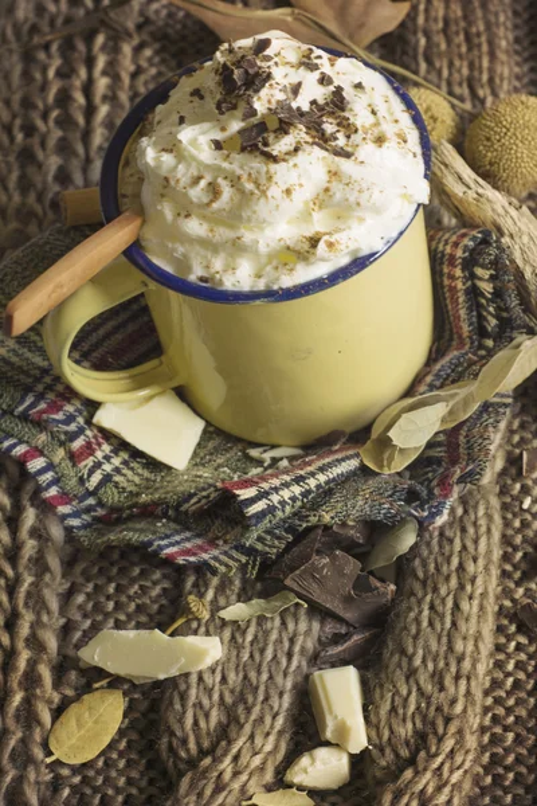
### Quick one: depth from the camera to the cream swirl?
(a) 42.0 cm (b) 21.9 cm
a

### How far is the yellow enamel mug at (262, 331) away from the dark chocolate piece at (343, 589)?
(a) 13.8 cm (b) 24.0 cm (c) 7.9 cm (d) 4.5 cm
c

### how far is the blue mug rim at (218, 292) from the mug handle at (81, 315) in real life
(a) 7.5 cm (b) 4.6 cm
b

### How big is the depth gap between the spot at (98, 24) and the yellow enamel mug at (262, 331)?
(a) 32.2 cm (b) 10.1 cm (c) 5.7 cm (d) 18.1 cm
b

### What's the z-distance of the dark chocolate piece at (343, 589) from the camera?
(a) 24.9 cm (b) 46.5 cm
b

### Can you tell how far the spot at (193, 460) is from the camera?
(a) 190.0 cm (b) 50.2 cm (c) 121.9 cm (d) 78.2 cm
b

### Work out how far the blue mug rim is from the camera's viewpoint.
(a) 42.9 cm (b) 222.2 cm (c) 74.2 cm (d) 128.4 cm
a

